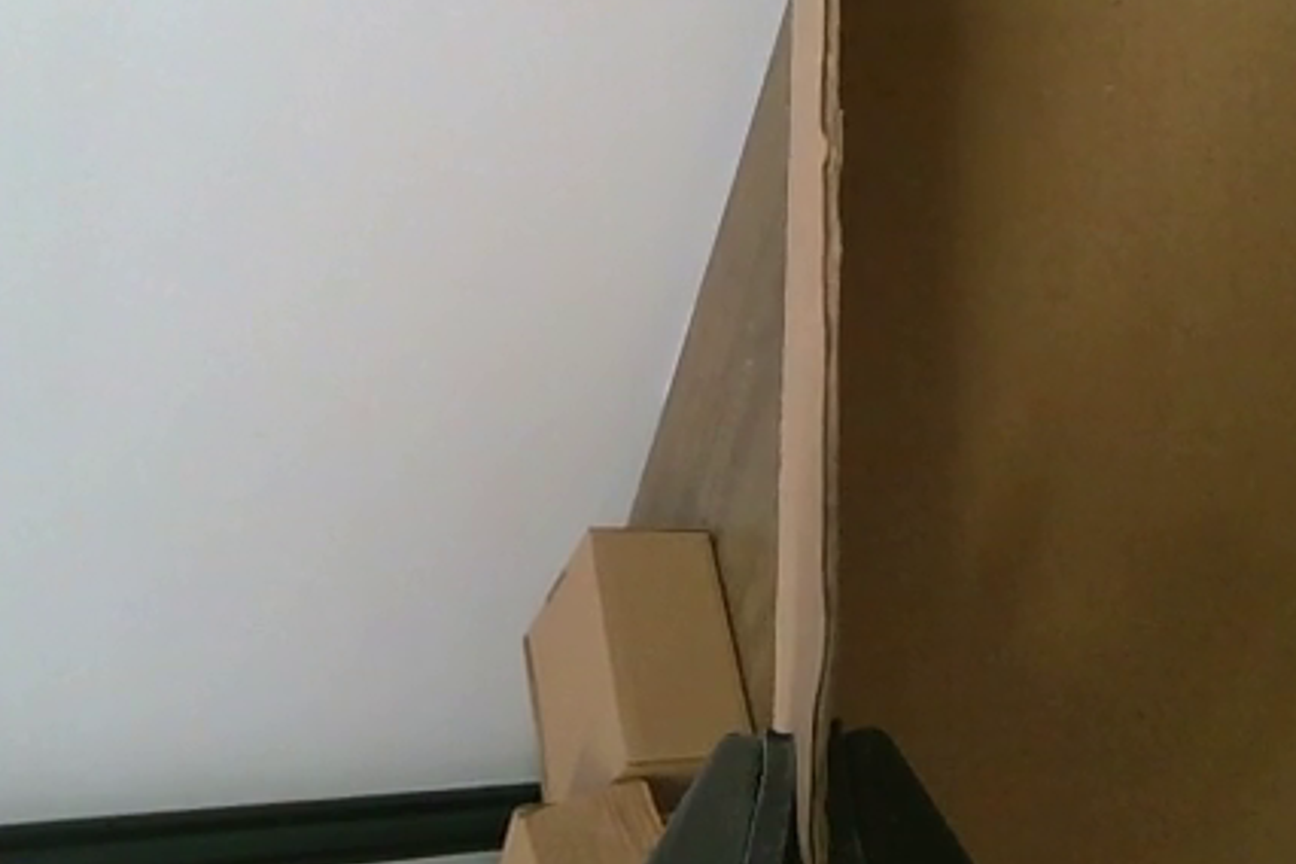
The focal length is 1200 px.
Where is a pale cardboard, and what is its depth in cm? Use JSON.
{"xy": [1270, 488], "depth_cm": 16.1}
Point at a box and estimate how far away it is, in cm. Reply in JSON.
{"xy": [628, 643], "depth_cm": 51.4}
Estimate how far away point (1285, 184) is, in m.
0.168
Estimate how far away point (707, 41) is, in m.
0.584
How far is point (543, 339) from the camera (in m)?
0.626
